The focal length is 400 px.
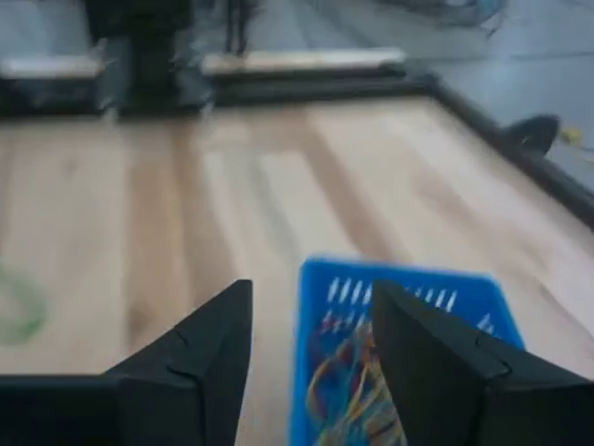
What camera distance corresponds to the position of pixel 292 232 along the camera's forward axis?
33.4cm

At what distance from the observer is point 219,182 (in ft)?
1.223

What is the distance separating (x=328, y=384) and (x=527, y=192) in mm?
309

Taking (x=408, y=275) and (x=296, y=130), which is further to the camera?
(x=296, y=130)

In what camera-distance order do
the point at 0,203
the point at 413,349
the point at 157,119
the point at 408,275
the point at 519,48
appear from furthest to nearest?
the point at 519,48, the point at 157,119, the point at 0,203, the point at 408,275, the point at 413,349

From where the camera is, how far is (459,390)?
6.7 centimetres

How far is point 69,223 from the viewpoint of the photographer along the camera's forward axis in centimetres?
31.2

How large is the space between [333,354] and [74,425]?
0.218 metres

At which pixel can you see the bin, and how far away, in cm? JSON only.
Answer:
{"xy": [354, 371], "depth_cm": 23.2}

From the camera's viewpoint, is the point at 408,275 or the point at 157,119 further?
the point at 157,119

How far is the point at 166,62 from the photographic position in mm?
438

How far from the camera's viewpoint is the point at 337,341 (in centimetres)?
24.8

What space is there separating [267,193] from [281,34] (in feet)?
10.641

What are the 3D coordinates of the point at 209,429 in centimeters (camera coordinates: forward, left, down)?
(6.4, 1.4, 3.3)

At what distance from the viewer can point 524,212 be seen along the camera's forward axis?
0.389 meters

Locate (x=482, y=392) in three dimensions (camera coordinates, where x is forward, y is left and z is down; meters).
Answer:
(0.061, -0.027, 0.025)

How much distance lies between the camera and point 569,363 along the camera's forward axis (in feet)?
0.881

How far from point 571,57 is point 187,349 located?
4366 mm
